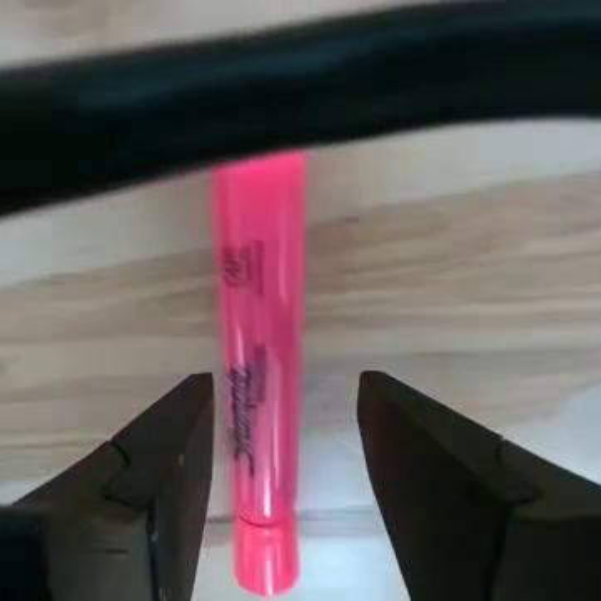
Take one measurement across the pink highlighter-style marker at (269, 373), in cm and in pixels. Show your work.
Physical size: about 1.6 cm
Opposite edges: (226, 373), (299, 373)
Apparent size = 299 - 226 = 73 px
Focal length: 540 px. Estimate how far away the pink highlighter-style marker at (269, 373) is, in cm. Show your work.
Depth = focal length * physical size / apparent size = 540 * 1.6 / 73 = 11.8 cm
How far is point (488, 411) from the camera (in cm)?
13.5
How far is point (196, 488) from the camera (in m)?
0.08
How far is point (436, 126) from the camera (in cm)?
10.6
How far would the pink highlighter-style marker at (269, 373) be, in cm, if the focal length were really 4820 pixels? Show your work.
Depth = focal length * physical size / apparent size = 4820 * 1.6 / 73 = 105.6 cm
